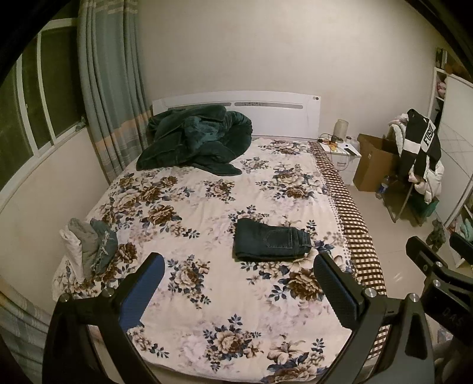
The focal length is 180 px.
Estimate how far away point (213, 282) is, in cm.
66.9
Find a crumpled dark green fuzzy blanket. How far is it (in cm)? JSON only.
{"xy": [194, 139], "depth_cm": 122.4}
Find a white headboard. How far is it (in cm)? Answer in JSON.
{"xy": [265, 109], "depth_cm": 167.3}
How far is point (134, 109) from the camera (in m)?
1.510
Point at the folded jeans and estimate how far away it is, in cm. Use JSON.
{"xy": [270, 241], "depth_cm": 77.1}
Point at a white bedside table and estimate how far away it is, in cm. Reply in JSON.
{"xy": [342, 153], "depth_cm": 156.5}
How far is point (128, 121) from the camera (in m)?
1.472
